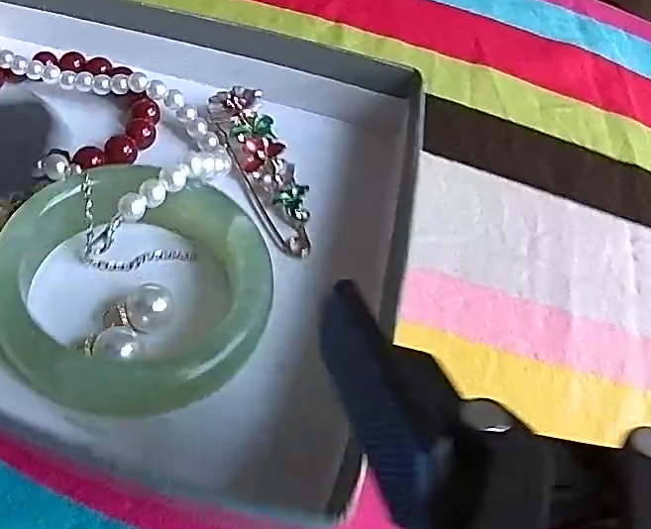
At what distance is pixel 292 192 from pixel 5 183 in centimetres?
12.2

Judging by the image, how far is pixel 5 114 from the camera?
0.08 metres

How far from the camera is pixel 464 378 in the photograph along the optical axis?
18.5 cm

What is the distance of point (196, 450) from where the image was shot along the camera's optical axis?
149 millimetres

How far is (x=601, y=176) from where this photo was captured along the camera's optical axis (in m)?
0.27

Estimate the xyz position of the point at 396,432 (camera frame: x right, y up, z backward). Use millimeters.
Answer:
(12, -26, -91)

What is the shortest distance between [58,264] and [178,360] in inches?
2.27

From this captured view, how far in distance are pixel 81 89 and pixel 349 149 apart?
0.11 m

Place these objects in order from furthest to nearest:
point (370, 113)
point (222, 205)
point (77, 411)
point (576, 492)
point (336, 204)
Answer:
point (370, 113) → point (336, 204) → point (222, 205) → point (77, 411) → point (576, 492)

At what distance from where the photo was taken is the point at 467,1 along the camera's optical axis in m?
0.36

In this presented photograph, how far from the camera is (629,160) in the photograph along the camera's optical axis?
28.4cm

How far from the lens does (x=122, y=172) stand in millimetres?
173

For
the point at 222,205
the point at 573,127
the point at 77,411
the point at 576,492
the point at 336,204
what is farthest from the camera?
the point at 573,127

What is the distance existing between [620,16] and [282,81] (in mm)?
332

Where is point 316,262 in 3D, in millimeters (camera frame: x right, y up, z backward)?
(-3, 1, -196)

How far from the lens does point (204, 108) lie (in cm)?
23.1

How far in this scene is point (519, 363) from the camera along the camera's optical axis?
193 mm

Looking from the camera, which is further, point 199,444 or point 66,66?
point 66,66

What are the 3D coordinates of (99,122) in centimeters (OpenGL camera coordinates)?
(-8.5, 5.3, -21.4)

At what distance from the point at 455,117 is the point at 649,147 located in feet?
0.41

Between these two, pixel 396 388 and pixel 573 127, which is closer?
pixel 396 388

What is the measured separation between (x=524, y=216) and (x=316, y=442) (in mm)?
131

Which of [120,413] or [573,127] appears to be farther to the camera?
[573,127]
